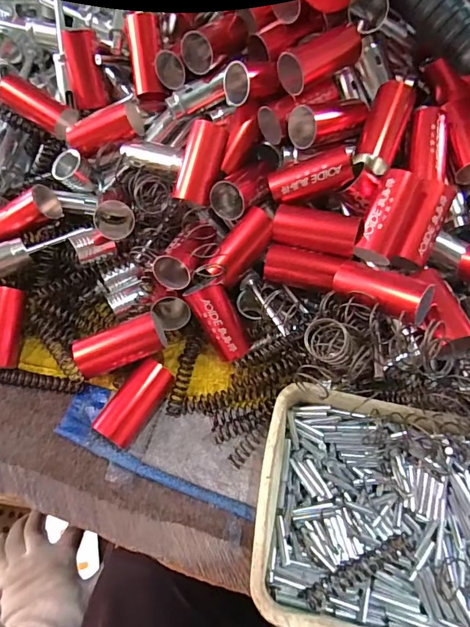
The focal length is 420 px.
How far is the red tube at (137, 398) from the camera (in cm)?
30.4
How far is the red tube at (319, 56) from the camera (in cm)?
32.5
